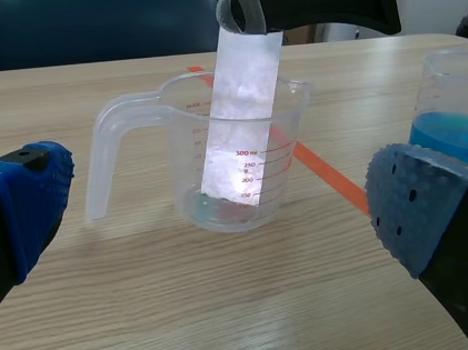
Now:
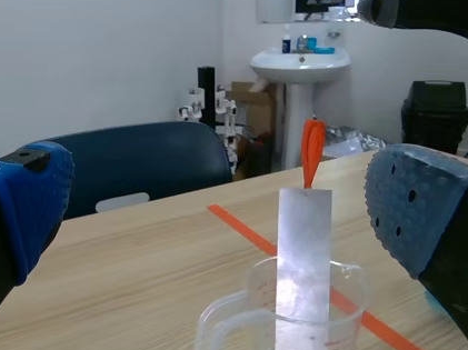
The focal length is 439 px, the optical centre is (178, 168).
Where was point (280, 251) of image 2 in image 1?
[219, 65]
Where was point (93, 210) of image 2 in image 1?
hidden
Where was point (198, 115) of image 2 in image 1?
hidden
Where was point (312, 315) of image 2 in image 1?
[250, 144]
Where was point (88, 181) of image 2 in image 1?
[73, 43]
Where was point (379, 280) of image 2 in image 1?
[357, 141]
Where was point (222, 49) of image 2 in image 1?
out of view
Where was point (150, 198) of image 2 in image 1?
hidden
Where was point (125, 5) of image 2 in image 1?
out of view
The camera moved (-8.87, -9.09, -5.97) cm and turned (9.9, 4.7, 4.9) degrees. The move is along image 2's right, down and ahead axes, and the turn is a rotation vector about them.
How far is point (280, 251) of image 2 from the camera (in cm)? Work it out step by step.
Match in image 1: (219, 65)
Lens distortion: small
Without the rotation = (219, 65) rotated by (-9.9, -4.7, -4.9) degrees = (177, 141)
Parallax in y = 141 - 251 = -110 px
Pixels from centre = 141 - 168 = -27 px
Depth = (focal length × move down - pixels from centre × move ahead) / parallax = (439 × (-9.09) - (-27) × (-5.97)) / (-110) = (-3990.51 - 161.19) / (-110) = -4151.7 / (-110) = 37.7 cm
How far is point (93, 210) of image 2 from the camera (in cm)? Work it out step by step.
Match in image 1: hidden, so can't triangulate
Depth by eye ≈ 84.0 cm
